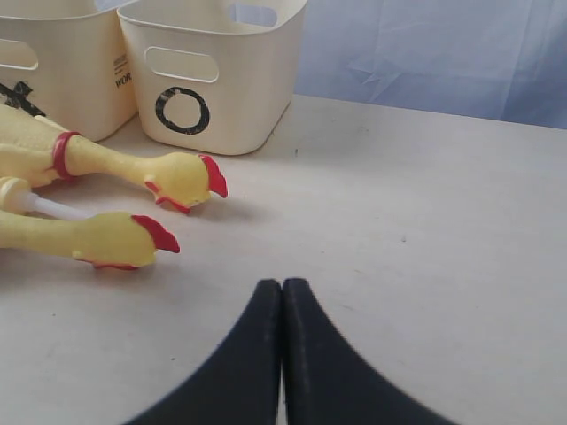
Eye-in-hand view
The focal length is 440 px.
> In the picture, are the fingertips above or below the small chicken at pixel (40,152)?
below
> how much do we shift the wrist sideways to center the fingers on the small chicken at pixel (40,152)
left 223 millimetres
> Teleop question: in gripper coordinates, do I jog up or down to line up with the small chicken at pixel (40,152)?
down
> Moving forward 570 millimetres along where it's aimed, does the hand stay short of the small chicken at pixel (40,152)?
no
